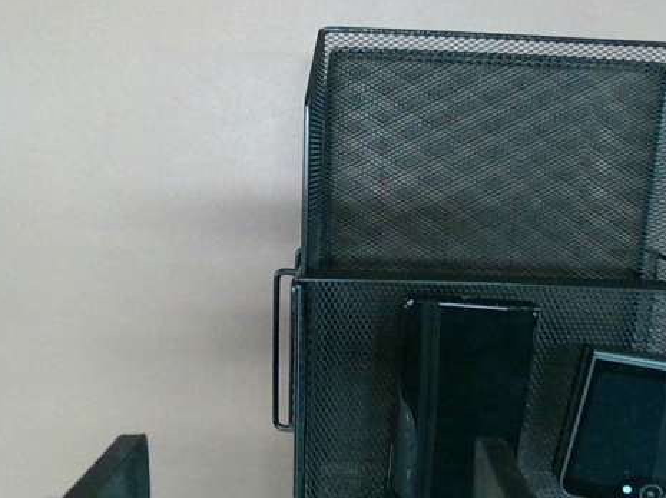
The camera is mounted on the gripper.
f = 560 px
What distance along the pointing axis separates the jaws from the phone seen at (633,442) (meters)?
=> 0.121 metres
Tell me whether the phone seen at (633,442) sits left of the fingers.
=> No
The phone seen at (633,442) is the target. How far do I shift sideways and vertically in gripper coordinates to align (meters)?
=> Right: 0.161 metres; down: 0.058 metres
